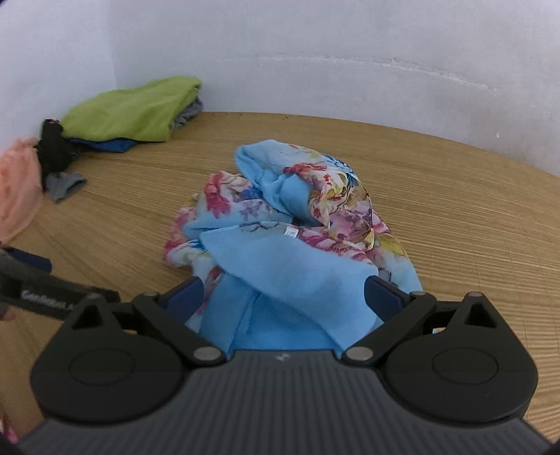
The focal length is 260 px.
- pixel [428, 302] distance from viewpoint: 84 mm.
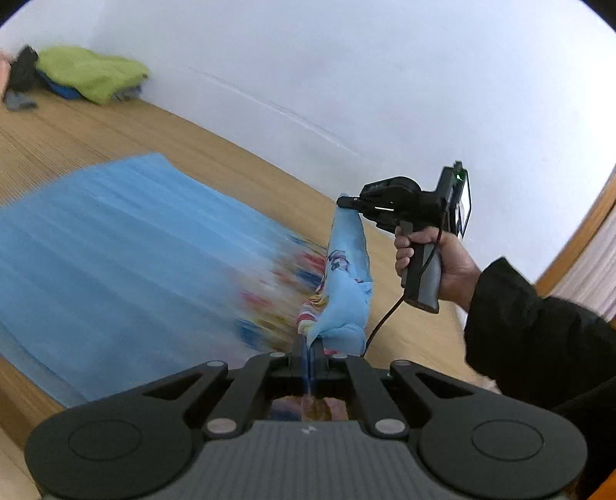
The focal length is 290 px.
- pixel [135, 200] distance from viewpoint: 360 mm.
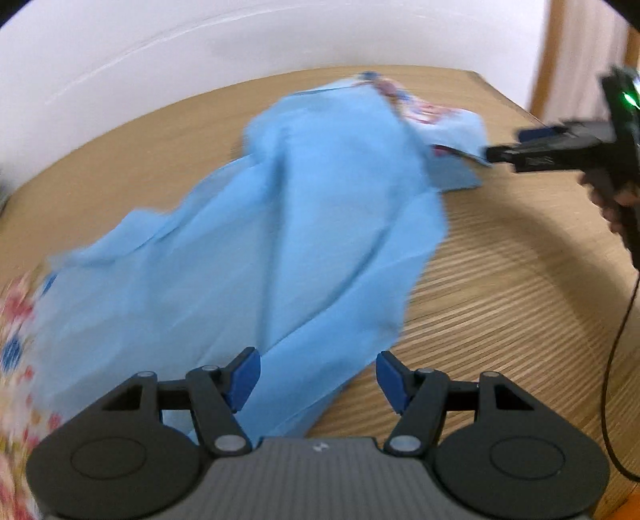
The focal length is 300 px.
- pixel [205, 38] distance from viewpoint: 425 mm.
